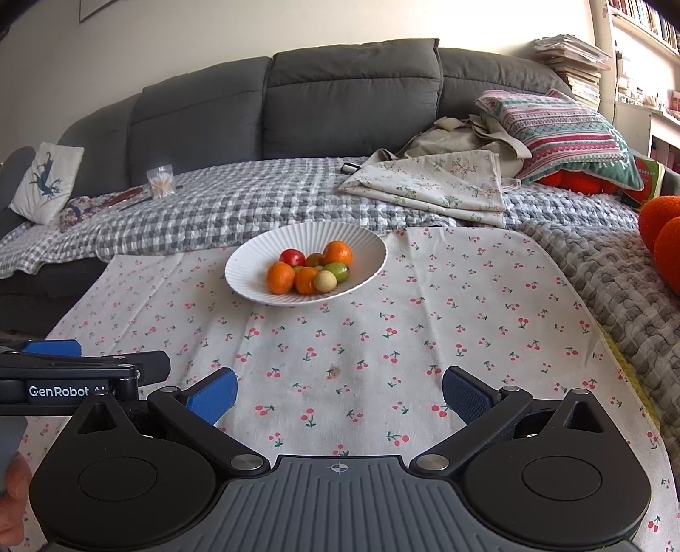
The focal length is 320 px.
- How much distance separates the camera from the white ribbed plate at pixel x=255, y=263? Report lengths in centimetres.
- 44.2 cm.
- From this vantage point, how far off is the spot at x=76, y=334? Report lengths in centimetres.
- 36.5 cm.
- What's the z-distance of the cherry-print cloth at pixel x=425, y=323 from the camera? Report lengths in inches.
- 13.7 in.
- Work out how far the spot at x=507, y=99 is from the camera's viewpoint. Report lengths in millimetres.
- 611 mm.
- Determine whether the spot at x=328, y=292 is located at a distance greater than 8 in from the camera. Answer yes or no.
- Yes.
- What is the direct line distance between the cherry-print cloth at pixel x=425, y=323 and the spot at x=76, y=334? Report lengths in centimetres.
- 51.1 cm.
